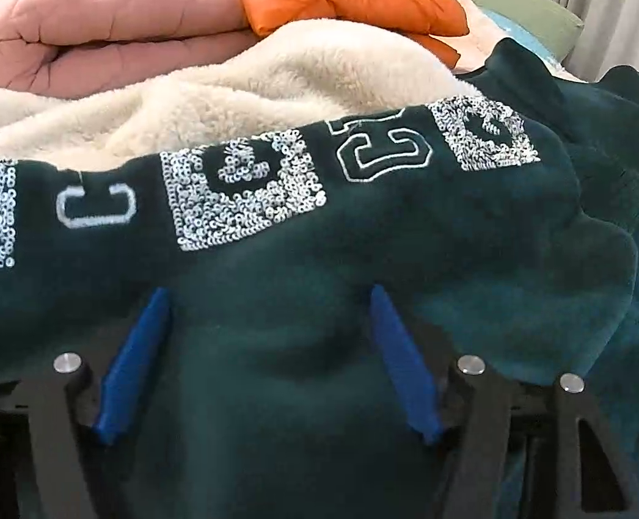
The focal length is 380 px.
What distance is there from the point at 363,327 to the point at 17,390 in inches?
3.75

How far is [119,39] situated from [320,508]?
254mm

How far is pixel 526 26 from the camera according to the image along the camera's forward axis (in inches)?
28.71

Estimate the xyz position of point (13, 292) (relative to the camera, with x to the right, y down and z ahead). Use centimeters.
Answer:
(-8.8, 1.4, 8.3)

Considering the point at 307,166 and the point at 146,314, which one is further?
the point at 307,166

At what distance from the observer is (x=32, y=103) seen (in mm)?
129

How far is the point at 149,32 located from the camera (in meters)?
0.188

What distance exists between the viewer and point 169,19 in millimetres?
190

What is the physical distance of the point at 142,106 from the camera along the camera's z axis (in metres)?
0.138

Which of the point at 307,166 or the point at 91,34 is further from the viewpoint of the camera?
the point at 91,34

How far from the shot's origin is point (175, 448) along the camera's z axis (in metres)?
0.080

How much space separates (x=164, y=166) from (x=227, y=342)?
0.063 m

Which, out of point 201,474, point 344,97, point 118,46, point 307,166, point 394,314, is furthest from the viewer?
point 118,46

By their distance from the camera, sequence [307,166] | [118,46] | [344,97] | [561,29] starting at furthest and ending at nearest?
[561,29]
[118,46]
[344,97]
[307,166]

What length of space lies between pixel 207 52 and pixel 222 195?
0.534 ft

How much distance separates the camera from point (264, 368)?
0.324 ft

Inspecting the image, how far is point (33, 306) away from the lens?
87mm

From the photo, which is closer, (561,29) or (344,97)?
(344,97)

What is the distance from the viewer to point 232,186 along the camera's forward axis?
12.0 cm

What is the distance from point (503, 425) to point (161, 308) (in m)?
0.092

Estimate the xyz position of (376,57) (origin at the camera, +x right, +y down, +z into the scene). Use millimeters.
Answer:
(28, -89, 150)

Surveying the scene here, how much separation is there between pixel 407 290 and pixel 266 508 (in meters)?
0.078

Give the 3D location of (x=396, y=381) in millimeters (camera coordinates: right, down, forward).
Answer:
(20, 32, 93)
